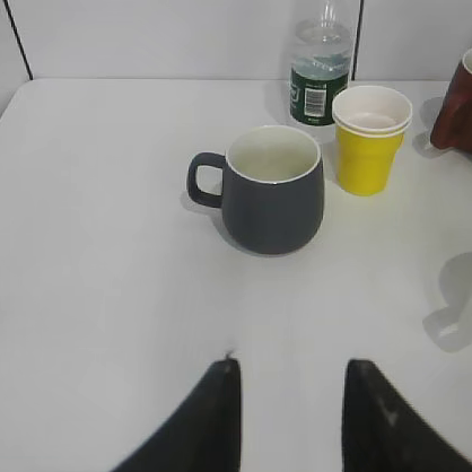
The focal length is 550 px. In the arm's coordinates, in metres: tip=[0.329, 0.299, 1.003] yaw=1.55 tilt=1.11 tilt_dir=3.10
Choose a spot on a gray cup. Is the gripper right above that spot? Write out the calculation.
Gray cup: pixel (273, 190)
Going straight down, the gripper lands: below the image
Gap right in the image ≈ -0.002 m
Gap up in the image ≈ 0.267 m
Image right, in the arm's axes = (cos(yaw), sin(yaw)) = (cos(1.55), sin(1.55)) = (0.021, 1.000)
Image up, in the arm's axes = (-sin(yaw), cos(yaw)) = (-1.000, 0.021)
Move = gap right × image right + gap up × image up = -0.002 × (0.021, 1.000) + 0.267 × (-1.000, 0.021) = (-0.267, 0.004) m
New position = tip + move = (0.329, 0.299) + (-0.267, 0.004) = (0.062, 0.303) m
Distance to move = √((-0.267)² + 0.004²) = 0.267 m
Lined up (within 0.02 m)? 0.267 ≥ 0.02, so no
